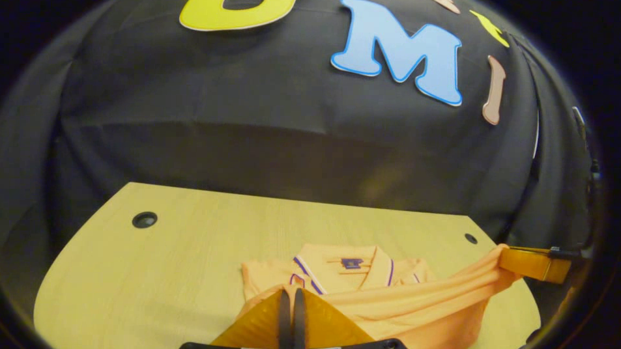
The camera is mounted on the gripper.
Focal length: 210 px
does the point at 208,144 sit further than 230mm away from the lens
Yes
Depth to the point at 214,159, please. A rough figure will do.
471mm
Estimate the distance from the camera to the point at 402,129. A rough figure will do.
489mm
